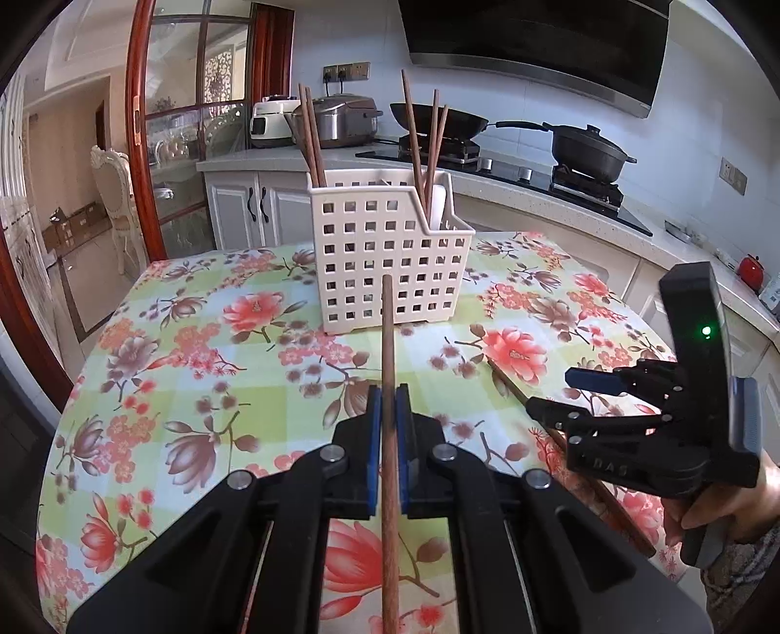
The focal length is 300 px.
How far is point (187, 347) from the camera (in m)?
0.27
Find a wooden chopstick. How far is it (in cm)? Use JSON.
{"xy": [388, 370], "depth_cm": 14.0}
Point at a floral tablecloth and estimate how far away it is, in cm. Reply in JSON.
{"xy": [194, 341], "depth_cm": 27.8}
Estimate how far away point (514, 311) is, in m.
0.35
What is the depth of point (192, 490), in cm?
15.8
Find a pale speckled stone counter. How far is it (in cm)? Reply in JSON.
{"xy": [273, 159], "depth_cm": 78.1}
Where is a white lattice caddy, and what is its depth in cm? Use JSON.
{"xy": [384, 254], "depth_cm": 25.7}
